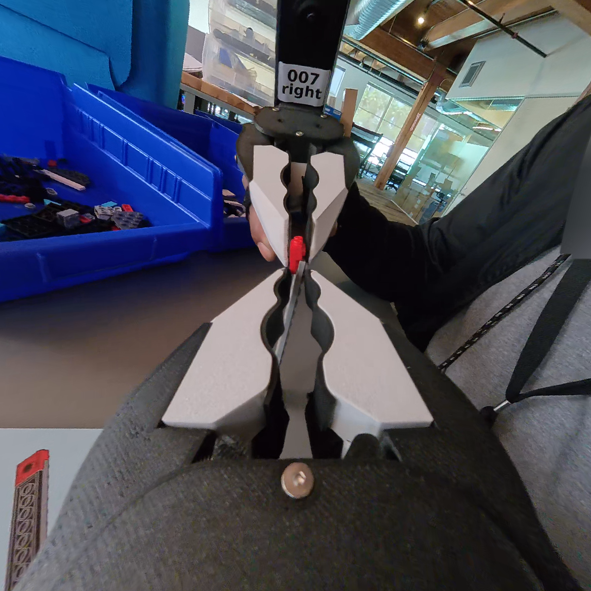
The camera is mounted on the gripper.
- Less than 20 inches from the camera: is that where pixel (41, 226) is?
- yep
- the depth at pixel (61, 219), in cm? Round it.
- 26 centimetres
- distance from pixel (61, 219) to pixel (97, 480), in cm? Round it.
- 30 centimetres
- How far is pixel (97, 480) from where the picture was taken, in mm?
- 53 millimetres
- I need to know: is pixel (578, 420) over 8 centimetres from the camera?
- yep
